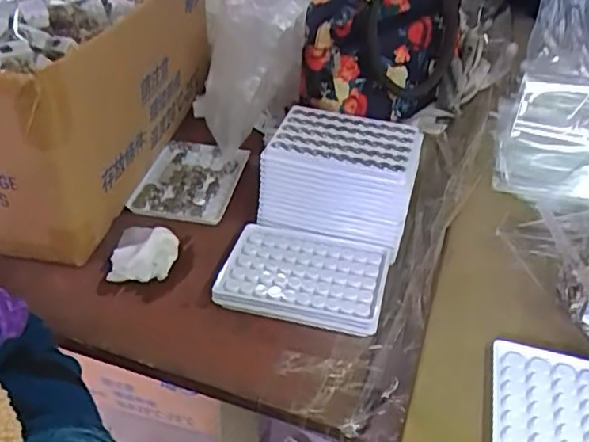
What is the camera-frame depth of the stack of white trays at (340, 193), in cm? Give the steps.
Opposite edges: (259, 162), (410, 197)
Real size across the line of sight: about 14.0 cm
Size in the image = sqrt((410 - 259)^2 + (197 - 162)^2) = 155 px
Focal length: about 610 px
Distance from the camera = focal length * real size / size in the image = 610 * 14.0 / 155 = 55.1 cm
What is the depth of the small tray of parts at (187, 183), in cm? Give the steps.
Opposite edges: (125, 206), (250, 151)
Real size across the line of sight: about 13.7 cm
Size in the image = sqrt((250 - 125)^2 + (206 - 151)^2) = 137 px
Distance from the camera = focal length * real size / size in the image = 610 * 13.7 / 137 = 61.0 cm
